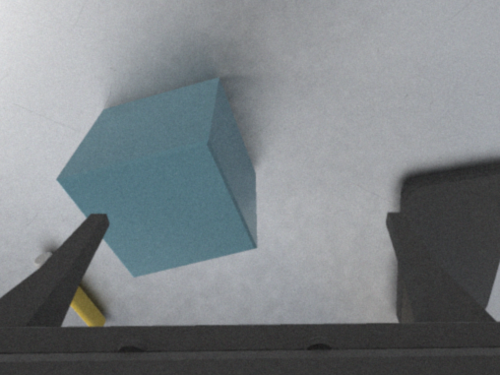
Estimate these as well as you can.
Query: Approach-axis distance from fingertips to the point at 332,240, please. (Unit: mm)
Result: 92 millimeters.
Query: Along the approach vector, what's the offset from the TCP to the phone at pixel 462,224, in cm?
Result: 8.8 centimeters.
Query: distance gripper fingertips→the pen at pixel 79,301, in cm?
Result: 19.6 centimeters.
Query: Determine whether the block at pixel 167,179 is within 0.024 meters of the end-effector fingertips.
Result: No.
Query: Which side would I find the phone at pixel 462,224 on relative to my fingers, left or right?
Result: Right.
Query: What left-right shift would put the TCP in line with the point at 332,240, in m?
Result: Right 0.043 meters.
